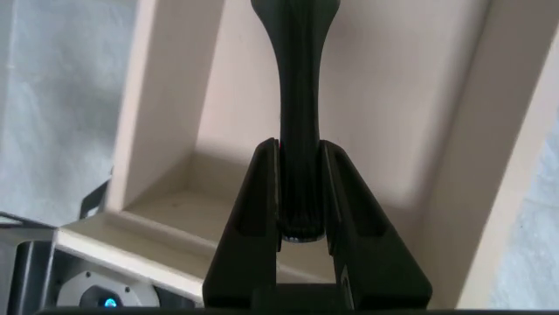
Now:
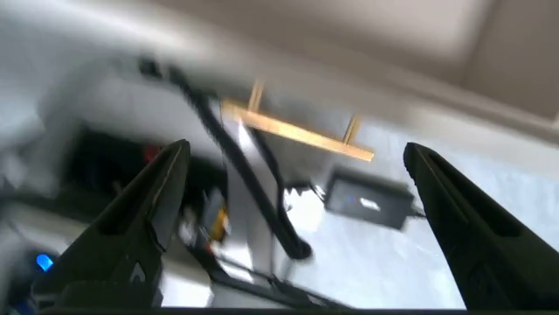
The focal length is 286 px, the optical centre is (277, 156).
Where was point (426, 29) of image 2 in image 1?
[382, 184]
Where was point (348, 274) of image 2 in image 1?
out of view
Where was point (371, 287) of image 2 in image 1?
out of view
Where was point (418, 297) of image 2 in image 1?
out of view
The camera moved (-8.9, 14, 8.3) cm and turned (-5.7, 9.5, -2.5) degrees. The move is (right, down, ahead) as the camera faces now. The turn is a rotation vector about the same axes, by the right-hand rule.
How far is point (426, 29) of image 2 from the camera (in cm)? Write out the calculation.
Same point in image 1: (382, 184)
Lens distortion: small
With the camera's turn undone = (382, 184) rotated by (5.7, -9.5, 2.5) degrees = (330, 158)
Parallax in y = 158 − 29 = 129 px
Pixels from centre = 158 − 156 = 2 px
Depth = (focal length × move down − pixels from centre × move ahead) ÷ parallax = (286 × 14 − 2 × 8.3) ÷ 129 = (4004 − 16.6) ÷ 129 = 3987.4 ÷ 129 = 30.9 cm
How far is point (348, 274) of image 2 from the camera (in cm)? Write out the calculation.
Same point in image 1: out of view, so can't triangulate
Depth by eye ≈ 81.6 cm
